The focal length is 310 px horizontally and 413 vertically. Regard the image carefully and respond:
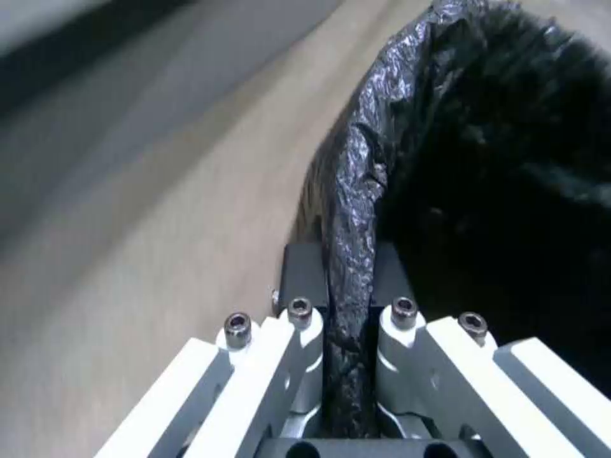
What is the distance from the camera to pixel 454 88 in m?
0.15

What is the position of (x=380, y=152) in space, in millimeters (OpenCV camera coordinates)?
(28, -23, 121)

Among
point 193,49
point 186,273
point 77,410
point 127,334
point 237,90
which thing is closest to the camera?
point 77,410

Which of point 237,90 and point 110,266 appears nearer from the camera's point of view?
point 110,266

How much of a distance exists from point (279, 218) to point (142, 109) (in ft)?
0.96

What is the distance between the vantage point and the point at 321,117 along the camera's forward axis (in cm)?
70.5

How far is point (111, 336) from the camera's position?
431 mm

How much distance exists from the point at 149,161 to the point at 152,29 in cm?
19.6

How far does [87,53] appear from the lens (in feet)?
1.32

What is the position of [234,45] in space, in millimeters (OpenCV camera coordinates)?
(-161, -306, 683)

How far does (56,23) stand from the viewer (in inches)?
14.03

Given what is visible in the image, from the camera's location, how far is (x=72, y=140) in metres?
0.49

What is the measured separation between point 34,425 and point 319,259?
0.45 meters

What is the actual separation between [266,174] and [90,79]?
30.0 cm

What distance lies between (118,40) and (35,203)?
0.24 metres

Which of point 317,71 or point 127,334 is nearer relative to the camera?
point 127,334

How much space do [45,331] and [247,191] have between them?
33.6 centimetres

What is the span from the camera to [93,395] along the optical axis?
0.39 metres

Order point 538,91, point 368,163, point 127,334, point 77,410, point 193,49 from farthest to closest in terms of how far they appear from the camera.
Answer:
point 193,49 → point 127,334 → point 77,410 → point 538,91 → point 368,163

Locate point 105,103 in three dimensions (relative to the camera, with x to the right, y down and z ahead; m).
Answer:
(-0.331, -0.156, 0.505)

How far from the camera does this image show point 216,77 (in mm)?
680

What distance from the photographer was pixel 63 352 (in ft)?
1.36

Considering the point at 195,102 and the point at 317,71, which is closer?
the point at 195,102
